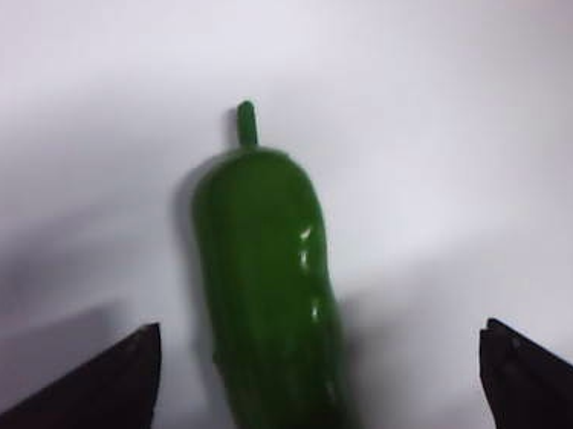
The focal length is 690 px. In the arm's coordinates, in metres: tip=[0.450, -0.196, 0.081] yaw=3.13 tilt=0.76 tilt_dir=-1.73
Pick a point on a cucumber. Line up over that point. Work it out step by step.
Cucumber: pixel (275, 329)
Spot straight below the gripper: (303, 372)
Error right in the image ≈ -0.007 m
Error up in the image ≈ 0.010 m
Image right, in the arm's axes = (cos(yaw), sin(yaw)) = (cos(3.13), sin(3.13)) = (-1.000, 0.012)
Image up, in the arm's axes = (-sin(yaw), cos(yaw)) = (-0.012, -1.000)
Move = error right × image right + error up × image up = -0.007 × (-1.000, 0.012) + 0.010 × (-0.012, -1.000) = (0.007, -0.010) m
New position = tip + move = (0.450, -0.196) + (0.007, -0.010) = (0.457, -0.206) m
Length of the move = √(0.007² + (-0.010)²) = 0.012 m
Lined up to begin with (within 0.02 m)? 0.012 < 0.02, so yes
